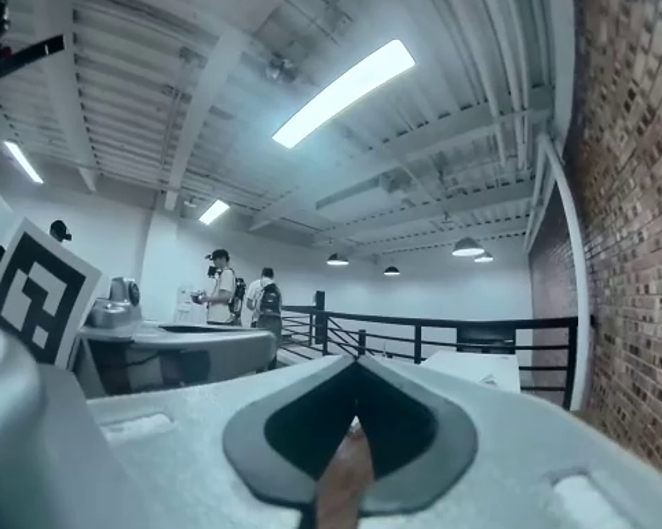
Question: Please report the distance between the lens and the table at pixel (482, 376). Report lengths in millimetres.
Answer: 864

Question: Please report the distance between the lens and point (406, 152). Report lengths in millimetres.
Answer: 1955

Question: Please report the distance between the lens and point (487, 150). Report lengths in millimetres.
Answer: 1962

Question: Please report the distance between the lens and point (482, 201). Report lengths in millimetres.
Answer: 2875

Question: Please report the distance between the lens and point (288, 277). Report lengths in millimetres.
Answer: 5358

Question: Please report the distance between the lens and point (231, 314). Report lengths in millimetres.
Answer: 2325

